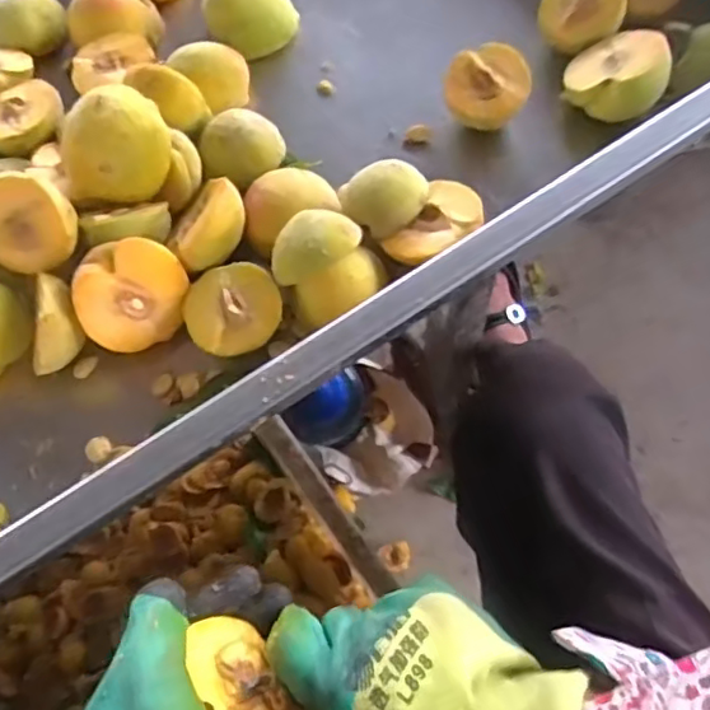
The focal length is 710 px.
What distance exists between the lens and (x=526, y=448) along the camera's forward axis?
1.238ft

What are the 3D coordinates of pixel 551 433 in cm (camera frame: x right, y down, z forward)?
(10.5, 4.2, 37.8)

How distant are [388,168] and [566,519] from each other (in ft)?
0.736

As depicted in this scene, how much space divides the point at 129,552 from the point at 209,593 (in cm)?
32.9

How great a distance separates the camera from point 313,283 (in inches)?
16.20

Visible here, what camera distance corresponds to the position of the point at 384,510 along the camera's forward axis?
0.781 m

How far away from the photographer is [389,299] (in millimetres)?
382

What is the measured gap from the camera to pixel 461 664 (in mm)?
300

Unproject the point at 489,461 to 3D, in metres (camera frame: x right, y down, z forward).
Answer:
(0.077, 0.061, 0.407)

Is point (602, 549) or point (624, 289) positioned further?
point (624, 289)

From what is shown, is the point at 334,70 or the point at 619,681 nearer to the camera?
the point at 619,681

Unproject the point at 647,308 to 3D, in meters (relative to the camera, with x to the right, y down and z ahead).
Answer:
(0.359, -0.057, 0.870)

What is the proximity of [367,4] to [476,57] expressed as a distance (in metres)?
0.116

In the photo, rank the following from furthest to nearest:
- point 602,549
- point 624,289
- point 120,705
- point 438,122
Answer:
point 624,289 > point 438,122 > point 602,549 > point 120,705

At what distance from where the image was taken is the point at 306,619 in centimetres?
33.1

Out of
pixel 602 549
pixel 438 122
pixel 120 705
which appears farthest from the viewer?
pixel 438 122

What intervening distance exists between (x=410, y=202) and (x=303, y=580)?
31.3 centimetres

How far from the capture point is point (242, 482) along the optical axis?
2.116 feet

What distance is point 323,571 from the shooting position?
55.7 cm

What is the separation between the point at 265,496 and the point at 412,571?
8.95 inches

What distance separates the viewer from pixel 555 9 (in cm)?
49.8

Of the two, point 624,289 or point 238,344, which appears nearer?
point 238,344

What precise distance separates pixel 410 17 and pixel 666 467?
0.560 m
